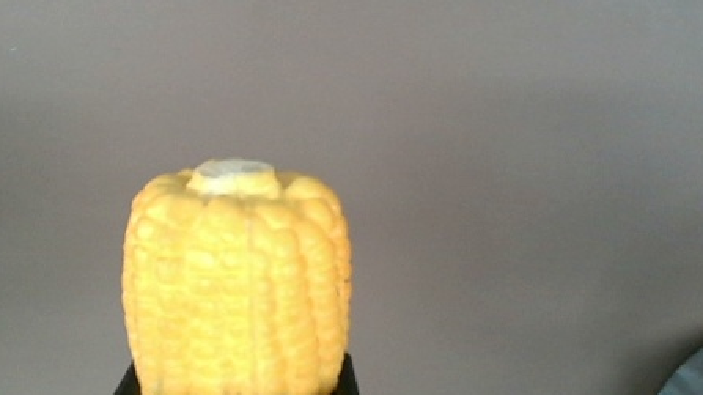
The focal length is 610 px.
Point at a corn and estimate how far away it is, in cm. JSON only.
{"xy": [236, 254], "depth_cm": 11.6}
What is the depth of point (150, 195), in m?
0.128
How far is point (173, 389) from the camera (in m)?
0.122
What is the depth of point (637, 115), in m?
0.448
